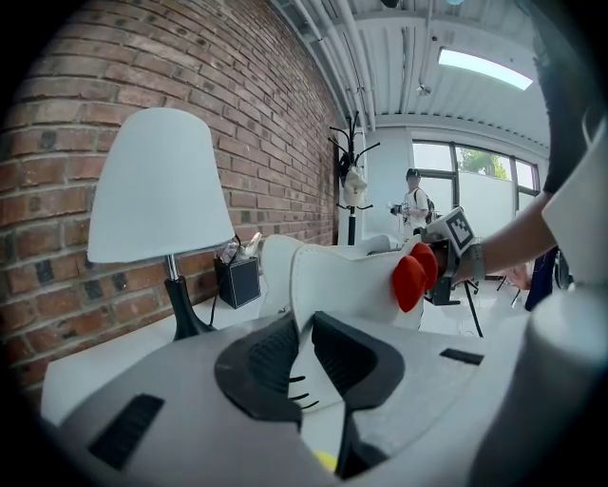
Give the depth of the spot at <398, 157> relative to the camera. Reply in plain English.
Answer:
The camera is 2.02m from the spot at <398, 157>.
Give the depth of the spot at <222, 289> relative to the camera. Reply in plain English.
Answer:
The camera is 0.35m from the spot at <222, 289>.
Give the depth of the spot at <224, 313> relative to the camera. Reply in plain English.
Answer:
The camera is 0.31m from the spot at <224, 313>.
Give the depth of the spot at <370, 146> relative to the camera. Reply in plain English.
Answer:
The camera is 2.17m from the spot at <370, 146>.
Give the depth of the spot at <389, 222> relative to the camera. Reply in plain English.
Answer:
The camera is 2.24m from the spot at <389, 222>.
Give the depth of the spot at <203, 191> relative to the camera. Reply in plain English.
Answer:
The camera is 0.14m from the spot at <203, 191>.
